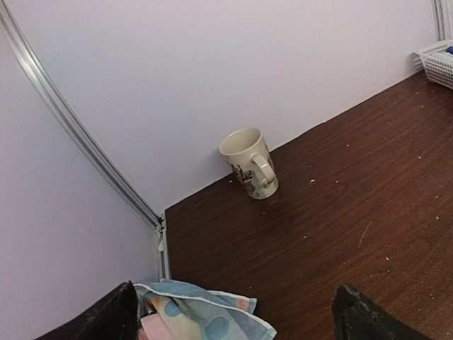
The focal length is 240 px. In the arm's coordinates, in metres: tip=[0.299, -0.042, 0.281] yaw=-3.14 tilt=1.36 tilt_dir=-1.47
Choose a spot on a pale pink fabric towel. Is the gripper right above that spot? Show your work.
Pale pink fabric towel: at (156, 331)
Where the gripper would land: below the image
Error right in the image ≈ -0.238 m
Error up in the image ≈ 0.058 m
Image right, in the arm's axes = (cos(yaw), sin(yaw)) = (cos(-3.14), sin(-3.14)) = (-1.000, -0.002)
Image up, in the arm's axes = (-sin(yaw), cos(yaw)) = (0.002, -1.000)
Move = error right · image right + error up · image up = -0.238 · (-1.000, -0.002) + 0.058 · (0.002, -1.000) = (0.238, -0.058) m
Target = tip + move = (0.299, -0.042) + (0.238, -0.058) = (0.537, -0.100) m
Distance to move = √(0.238² + (-0.058)²) = 0.245 m
Lined up (within 0.02 m)? 0.245 ≥ 0.02, so no
